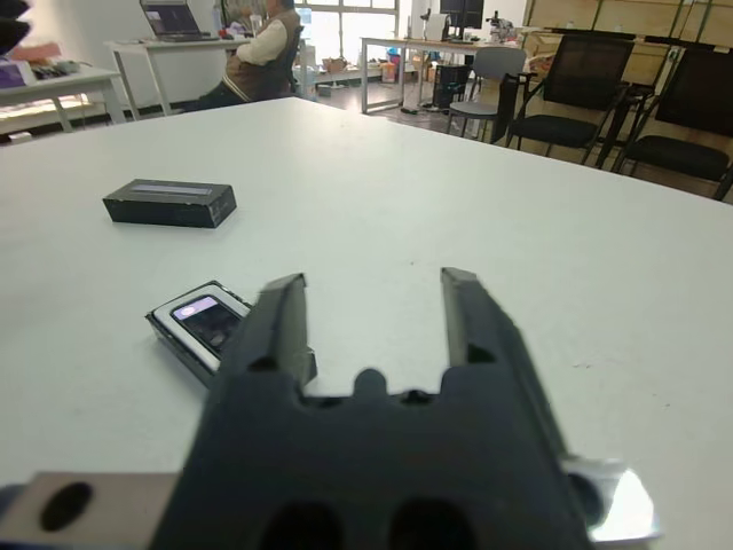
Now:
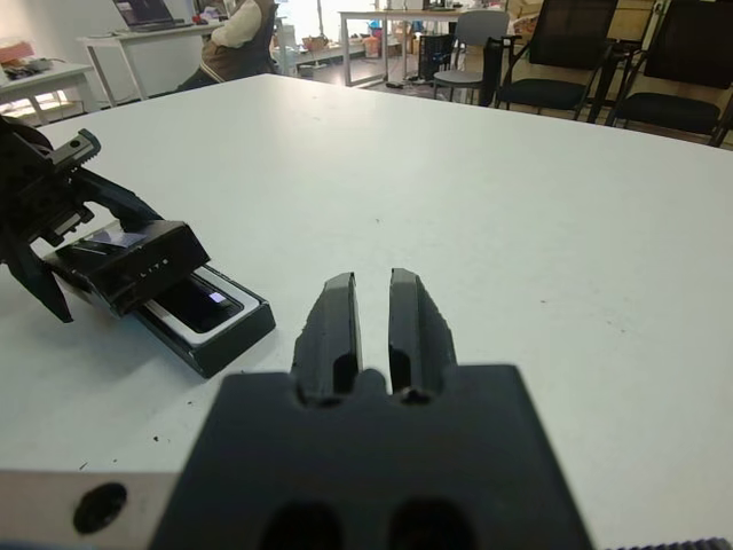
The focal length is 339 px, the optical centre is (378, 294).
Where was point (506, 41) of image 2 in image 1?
[522, 78]
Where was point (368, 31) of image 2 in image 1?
[386, 57]
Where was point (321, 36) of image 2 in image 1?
[340, 58]
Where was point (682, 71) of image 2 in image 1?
[692, 117]
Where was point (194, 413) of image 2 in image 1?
hidden
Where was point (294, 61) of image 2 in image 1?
[313, 80]
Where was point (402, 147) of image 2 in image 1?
[423, 184]
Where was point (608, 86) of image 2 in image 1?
[620, 127]
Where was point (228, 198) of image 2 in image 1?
[250, 227]
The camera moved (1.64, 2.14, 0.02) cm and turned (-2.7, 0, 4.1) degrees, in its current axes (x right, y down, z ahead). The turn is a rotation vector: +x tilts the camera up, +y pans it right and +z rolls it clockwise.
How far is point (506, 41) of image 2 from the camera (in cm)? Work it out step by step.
Match in image 1: (522, 78)
Lens distortion: small
With the camera's turn undone = (522, 78) rotated by (2.7, 0, -4.1) degrees = (510, 45)
Disparity in x = 510 - 506 = 4 px, too small to triangulate
Estimated depth ≈ 192.1 cm
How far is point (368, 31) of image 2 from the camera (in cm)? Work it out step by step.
Match in image 1: (386, 57)
Lens distortion: small
With the camera's turn undone = (386, 57) rotated by (2.7, 0, -4.1) degrees = (368, 32)
Disparity in y = 32 - 31 = 1 px, too small to triangulate
Estimated depth ≈ 400.6 cm
